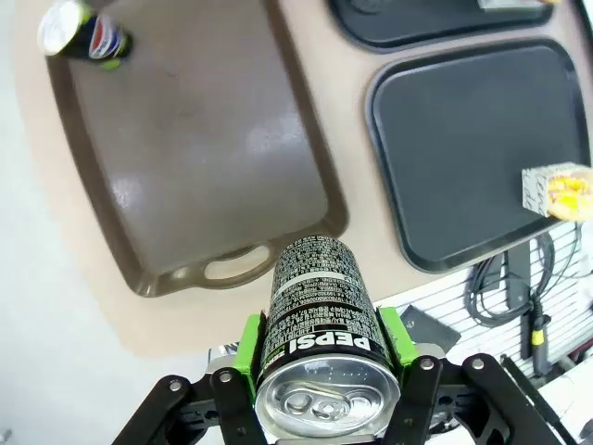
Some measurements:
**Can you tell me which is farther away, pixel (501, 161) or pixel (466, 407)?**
pixel (501, 161)

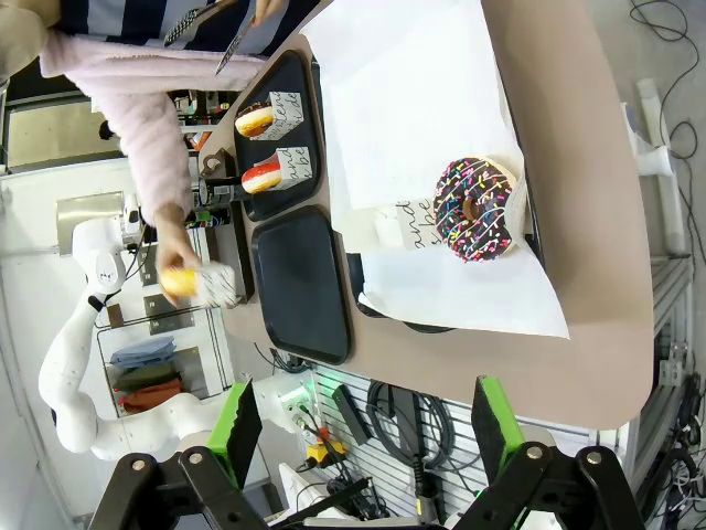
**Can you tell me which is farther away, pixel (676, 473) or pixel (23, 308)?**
pixel (23, 308)

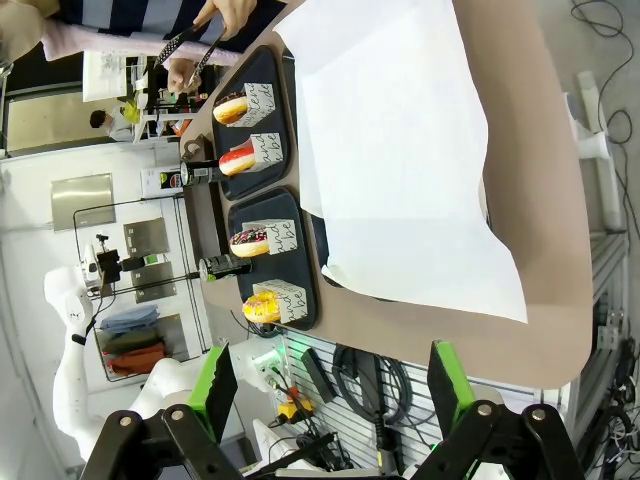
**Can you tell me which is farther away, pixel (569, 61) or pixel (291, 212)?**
pixel (569, 61)

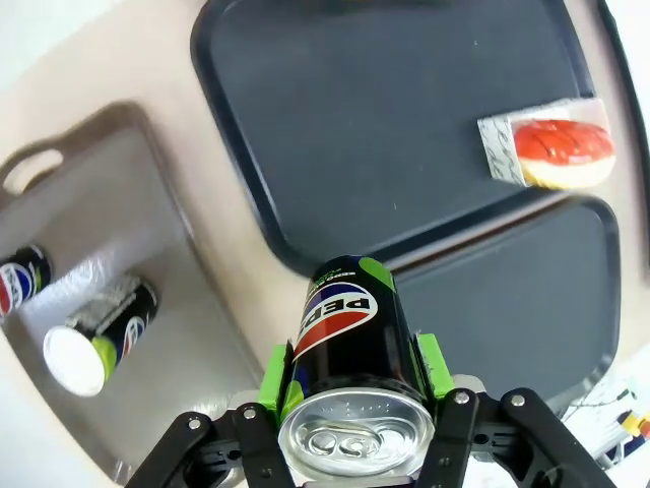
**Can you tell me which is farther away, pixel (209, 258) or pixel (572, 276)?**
pixel (572, 276)

